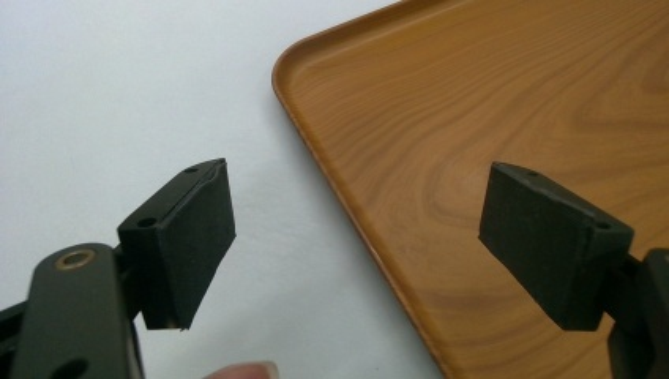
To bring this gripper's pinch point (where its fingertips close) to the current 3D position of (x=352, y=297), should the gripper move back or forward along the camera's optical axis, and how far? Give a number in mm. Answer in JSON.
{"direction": "forward", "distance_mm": 38}

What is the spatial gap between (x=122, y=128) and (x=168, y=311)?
166 mm

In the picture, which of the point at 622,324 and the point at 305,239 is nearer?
the point at 622,324

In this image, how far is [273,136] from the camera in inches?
7.47

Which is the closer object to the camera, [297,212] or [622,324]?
[622,324]

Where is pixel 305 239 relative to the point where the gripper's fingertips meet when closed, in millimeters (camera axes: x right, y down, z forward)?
(-18, 28, 52)

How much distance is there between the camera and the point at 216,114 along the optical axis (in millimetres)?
200

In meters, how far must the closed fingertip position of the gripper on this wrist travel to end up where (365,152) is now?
0.071

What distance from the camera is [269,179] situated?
176 mm

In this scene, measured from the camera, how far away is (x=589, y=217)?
0.242 ft

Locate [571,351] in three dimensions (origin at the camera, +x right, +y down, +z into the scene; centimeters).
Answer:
(8.9, 6.1, 12.8)

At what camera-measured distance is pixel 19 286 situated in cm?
15.7

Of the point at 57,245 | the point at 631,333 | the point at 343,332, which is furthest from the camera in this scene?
the point at 57,245

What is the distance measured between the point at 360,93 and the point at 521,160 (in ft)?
0.300

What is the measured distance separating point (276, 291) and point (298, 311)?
0.013 metres

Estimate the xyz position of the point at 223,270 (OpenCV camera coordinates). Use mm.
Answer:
(-50, 37, 155)

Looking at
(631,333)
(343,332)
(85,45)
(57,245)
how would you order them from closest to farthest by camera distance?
1. (631,333)
2. (343,332)
3. (57,245)
4. (85,45)

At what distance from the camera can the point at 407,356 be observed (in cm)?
13.4

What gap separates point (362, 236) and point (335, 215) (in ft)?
0.080

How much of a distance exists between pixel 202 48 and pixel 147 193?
0.365 ft

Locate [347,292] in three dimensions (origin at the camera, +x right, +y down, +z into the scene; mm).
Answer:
(6, 44, 147)

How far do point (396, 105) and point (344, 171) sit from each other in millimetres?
51

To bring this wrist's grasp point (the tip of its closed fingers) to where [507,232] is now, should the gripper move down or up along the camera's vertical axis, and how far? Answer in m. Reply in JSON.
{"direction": "down", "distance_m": 0.017}

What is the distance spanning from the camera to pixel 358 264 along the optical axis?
0.500ft

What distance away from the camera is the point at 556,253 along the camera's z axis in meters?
0.080

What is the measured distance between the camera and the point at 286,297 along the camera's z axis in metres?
0.148
